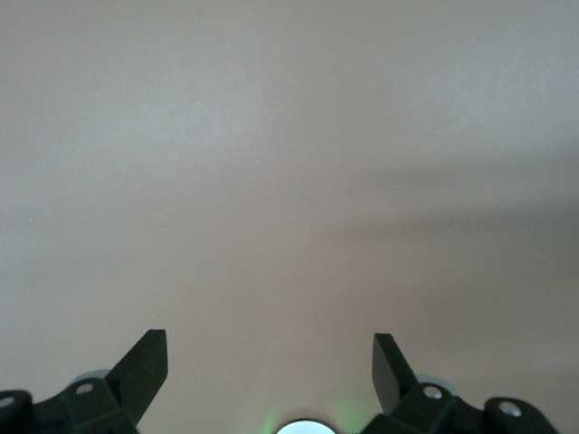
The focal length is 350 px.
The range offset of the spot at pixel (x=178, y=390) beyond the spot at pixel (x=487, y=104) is 14.2 cm.
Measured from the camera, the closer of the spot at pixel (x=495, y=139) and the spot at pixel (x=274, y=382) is the spot at pixel (x=495, y=139).
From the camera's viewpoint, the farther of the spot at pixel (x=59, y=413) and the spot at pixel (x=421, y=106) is the spot at pixel (x=421, y=106).
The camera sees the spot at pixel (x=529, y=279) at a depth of 62.8 cm.
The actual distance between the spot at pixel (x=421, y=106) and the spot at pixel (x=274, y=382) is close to 58.0 cm.
